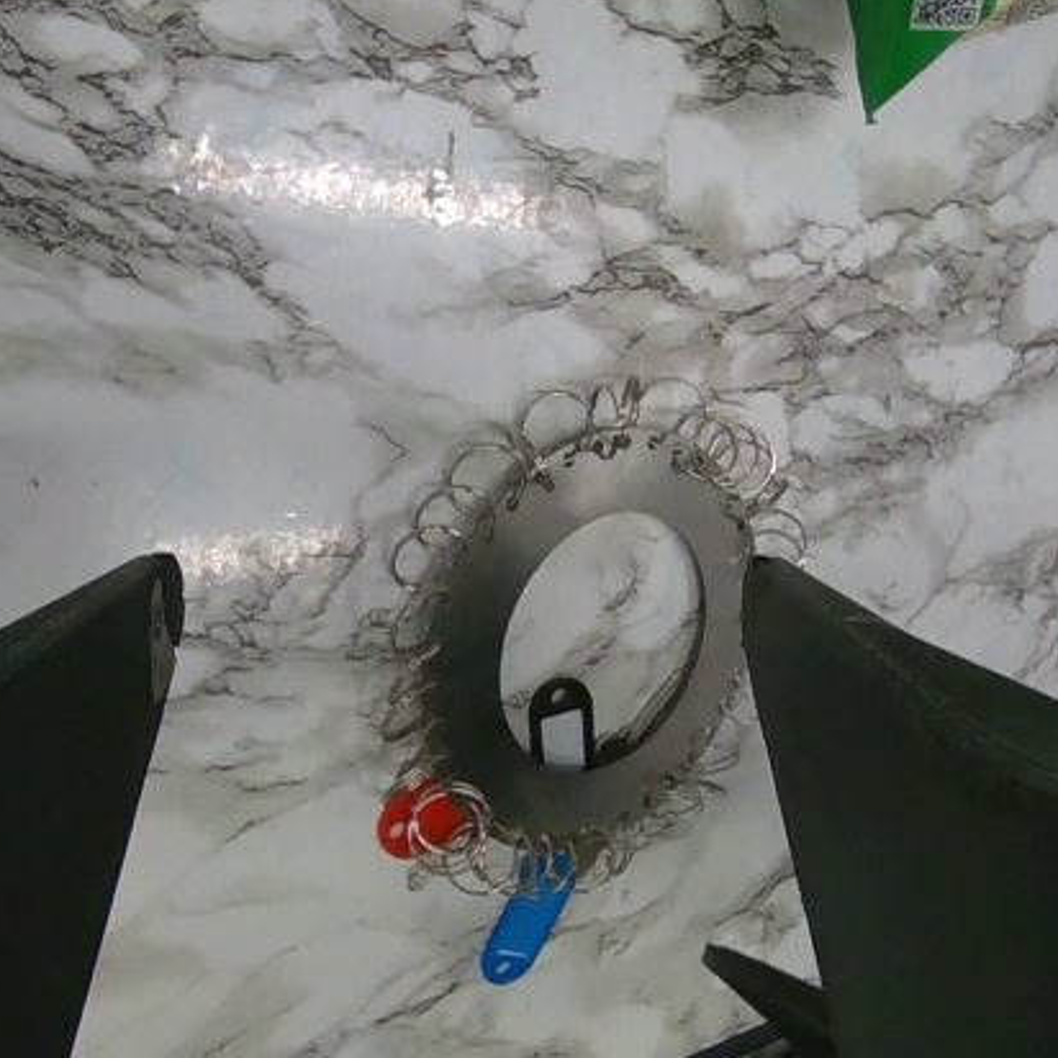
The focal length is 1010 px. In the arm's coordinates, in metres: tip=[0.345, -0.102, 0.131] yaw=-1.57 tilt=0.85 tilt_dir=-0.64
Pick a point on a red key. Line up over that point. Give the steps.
Red key: at (437, 820)
Spot straight below the gripper: (208, 445)
Gap right in the image ≈ 0.061 m
Gap up in the image ≈ -0.124 m
Image right, in the arm's axes = (cos(yaw), sin(yaw)) = (cos(-1.57), sin(-1.57)) = (0.001, -1.000)
Image up, in the arm's axes = (-sin(yaw), cos(yaw)) = (1.000, 0.001)
Move = gap right × image right + gap up × image up = 0.061 × (0.001, -1.000) + (-0.124) × (1.000, 0.001) = (-0.124, -0.061) m
Target = tip + move = (0.345, -0.102) + (-0.124, -0.061) = (0.221, -0.163) m
Length of the move = √((-0.124)² + (-0.061)²) = 0.138 m
Lined up before moving (within 0.02 m)? 0.138 ≥ 0.02, so no
